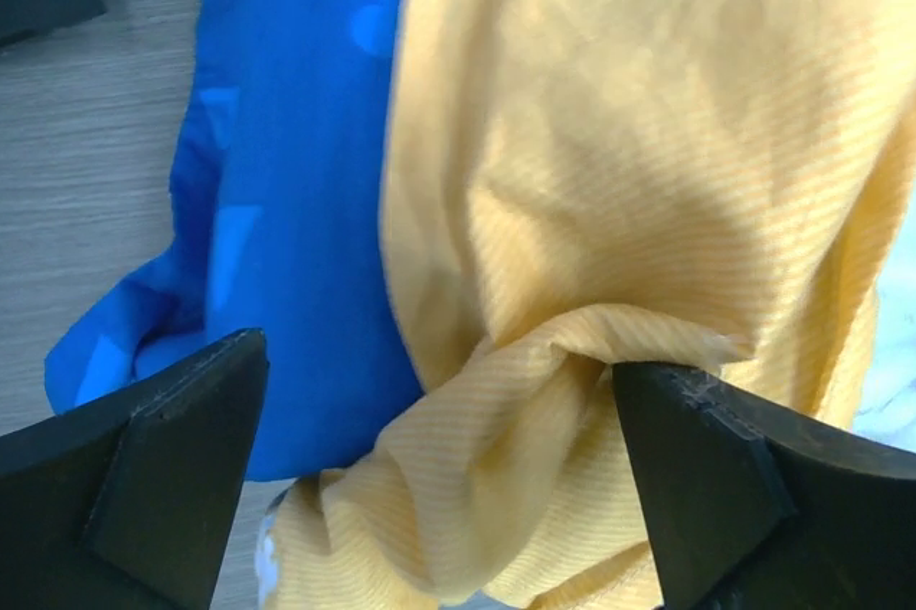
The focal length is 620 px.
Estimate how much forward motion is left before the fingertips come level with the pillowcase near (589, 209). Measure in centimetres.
About 1cm.

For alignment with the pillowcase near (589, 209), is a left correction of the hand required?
No.

